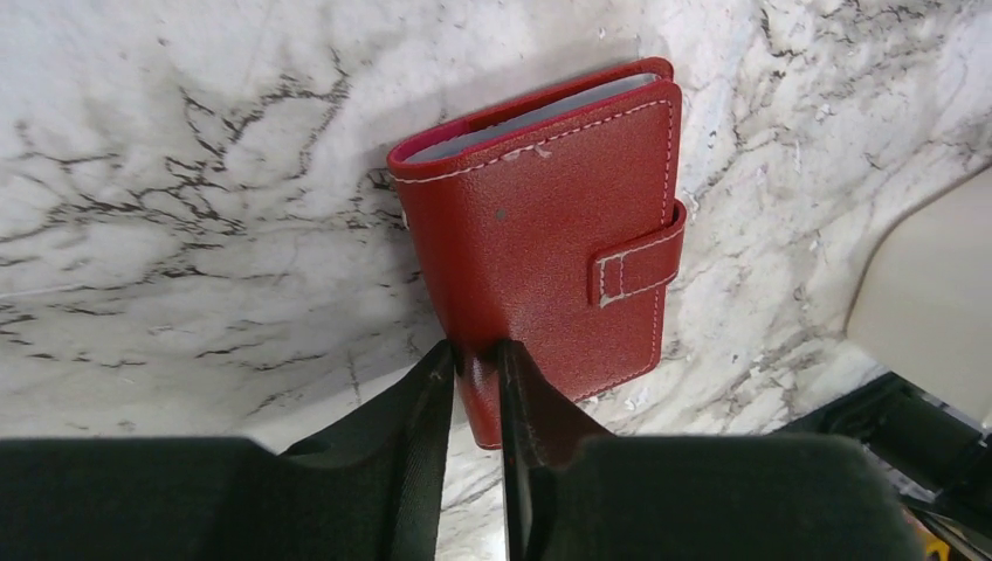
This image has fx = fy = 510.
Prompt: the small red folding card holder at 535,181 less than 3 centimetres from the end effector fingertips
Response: no

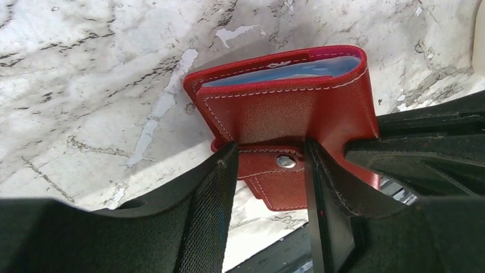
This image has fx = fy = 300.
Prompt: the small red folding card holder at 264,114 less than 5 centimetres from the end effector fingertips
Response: yes

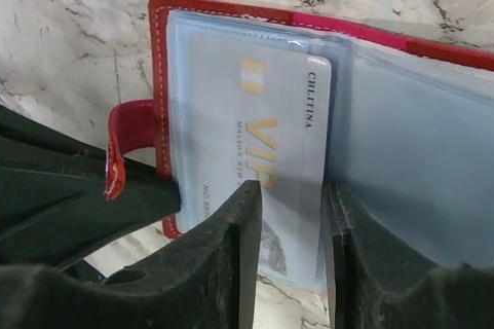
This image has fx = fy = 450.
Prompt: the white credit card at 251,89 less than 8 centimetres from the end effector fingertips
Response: yes

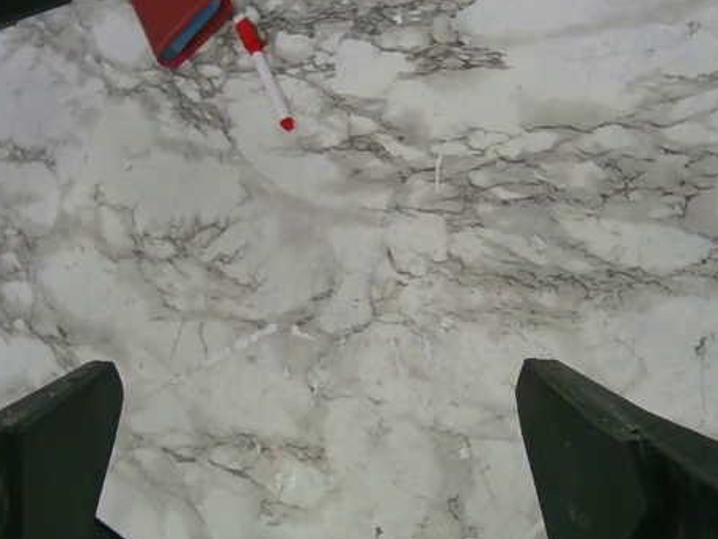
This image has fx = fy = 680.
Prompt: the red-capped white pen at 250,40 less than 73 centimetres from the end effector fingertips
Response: yes

